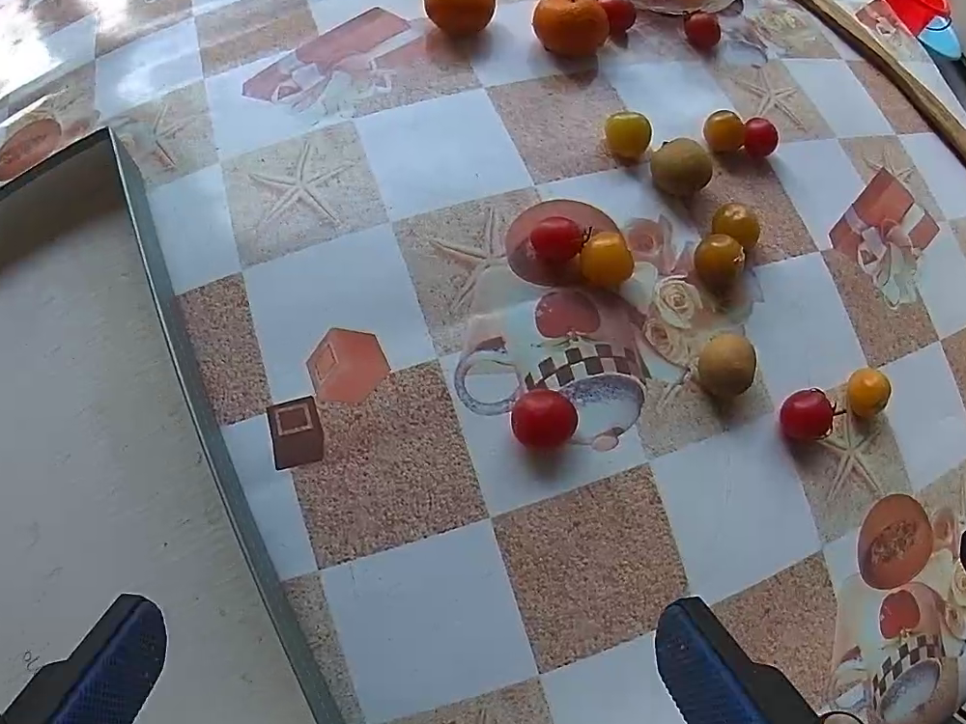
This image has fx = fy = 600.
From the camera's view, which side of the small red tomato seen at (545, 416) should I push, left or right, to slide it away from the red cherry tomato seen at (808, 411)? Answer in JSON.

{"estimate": "right"}

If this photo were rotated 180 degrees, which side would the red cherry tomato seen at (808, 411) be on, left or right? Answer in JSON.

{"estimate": "left"}

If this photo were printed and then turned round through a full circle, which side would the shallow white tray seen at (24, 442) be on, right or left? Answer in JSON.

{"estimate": "left"}

